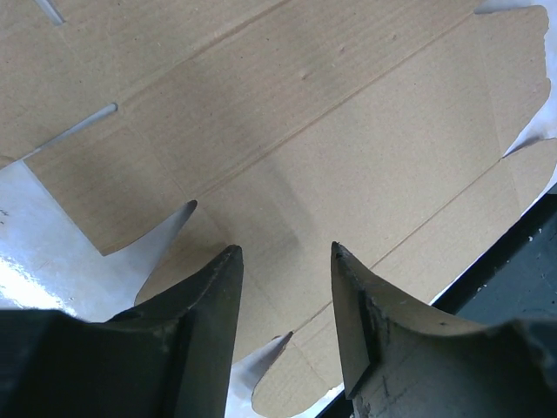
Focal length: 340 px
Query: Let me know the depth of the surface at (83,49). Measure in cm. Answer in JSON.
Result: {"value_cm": 12.3}
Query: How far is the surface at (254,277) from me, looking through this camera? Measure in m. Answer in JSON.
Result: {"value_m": 0.167}
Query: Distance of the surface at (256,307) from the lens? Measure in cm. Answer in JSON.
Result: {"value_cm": 17.2}
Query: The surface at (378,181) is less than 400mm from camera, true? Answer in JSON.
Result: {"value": true}
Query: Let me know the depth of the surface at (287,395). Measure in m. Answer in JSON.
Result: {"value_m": 0.194}
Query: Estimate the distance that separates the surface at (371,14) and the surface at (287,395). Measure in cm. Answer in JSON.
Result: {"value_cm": 20.7}
